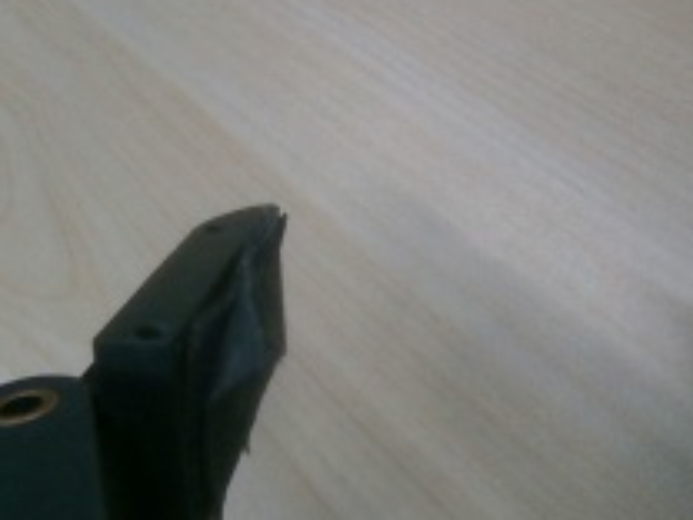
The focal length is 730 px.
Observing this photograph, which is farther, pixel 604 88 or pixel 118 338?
pixel 604 88

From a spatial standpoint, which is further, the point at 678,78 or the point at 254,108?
the point at 254,108

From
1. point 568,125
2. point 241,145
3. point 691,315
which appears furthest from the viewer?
point 241,145

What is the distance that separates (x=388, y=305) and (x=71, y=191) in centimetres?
8.3

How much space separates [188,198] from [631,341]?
9.6cm

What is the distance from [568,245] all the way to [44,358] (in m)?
0.107

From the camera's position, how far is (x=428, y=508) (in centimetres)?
12.0

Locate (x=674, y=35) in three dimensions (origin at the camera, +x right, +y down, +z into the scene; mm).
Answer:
(66, -45, 135)

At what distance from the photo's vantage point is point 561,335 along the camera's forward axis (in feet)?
0.401

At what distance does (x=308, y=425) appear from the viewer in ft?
0.435

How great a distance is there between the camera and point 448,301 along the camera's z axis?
0.132 m

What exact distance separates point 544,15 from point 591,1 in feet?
0.033

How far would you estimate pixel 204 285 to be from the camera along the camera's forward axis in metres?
0.077

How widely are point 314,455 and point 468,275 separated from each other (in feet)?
0.136

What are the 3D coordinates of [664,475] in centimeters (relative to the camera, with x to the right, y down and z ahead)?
(4.9, 3.3, 10.9)

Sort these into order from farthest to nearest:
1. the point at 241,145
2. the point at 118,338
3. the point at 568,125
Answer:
1. the point at 241,145
2. the point at 568,125
3. the point at 118,338

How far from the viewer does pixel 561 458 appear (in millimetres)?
116

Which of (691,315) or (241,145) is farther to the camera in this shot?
(241,145)

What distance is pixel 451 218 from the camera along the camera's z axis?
0.137 m

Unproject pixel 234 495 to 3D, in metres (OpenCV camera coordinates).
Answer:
(-0.019, 0.041, 0.133)

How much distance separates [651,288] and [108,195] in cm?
11.7

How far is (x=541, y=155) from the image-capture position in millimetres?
136

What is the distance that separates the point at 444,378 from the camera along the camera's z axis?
12.7 cm
